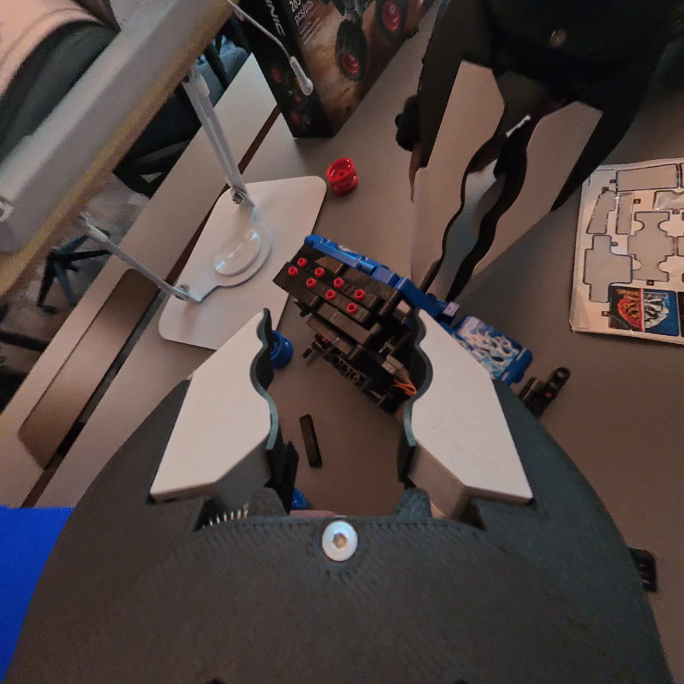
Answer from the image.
Depth of point (80, 374) from the viewer, in mm?
approximately 365 millimeters
Which object, point (57, 450) or point (343, 411), has more distance to the camera?
point (57, 450)
Are the camera and point (332, 391) separated by more than 120 millimeters? (yes/no)
yes
What is the depth value of point (365, 34), in mm?
approximately 327 millimeters
What's the distance from my viewpoint to point (581, 146), in mm?
approximately 129 millimeters
